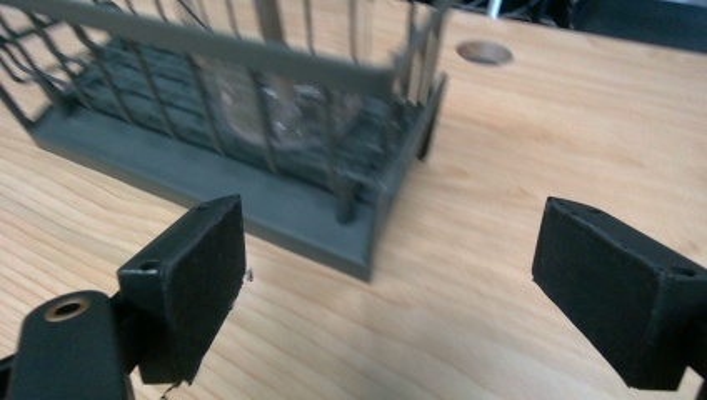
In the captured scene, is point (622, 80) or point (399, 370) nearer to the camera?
point (399, 370)

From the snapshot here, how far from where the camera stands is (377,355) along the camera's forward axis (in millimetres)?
146

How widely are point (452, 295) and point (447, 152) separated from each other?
10.0 cm

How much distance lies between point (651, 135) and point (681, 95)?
72 millimetres

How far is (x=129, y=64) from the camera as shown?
24.0 cm

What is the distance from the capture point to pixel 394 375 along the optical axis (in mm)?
141

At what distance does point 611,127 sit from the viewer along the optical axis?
250mm

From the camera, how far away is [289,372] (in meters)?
0.141

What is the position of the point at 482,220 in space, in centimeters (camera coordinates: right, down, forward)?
(6.9, 1.1, 19.3)

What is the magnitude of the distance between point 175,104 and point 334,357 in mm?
169

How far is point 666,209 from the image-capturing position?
0.654 feet

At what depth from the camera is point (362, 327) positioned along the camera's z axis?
0.502ft

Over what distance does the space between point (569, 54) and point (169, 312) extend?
37.9cm

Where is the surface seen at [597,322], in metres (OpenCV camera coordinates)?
(0.051, 0.026, 0.075)

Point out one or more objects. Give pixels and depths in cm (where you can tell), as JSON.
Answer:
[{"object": "jar", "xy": [275, 104]}, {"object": "basket", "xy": [207, 179], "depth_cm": 19.0}]

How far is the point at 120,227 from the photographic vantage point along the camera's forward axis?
187 mm

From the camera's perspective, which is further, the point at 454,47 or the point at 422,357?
the point at 454,47

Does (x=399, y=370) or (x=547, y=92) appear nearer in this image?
(x=399, y=370)
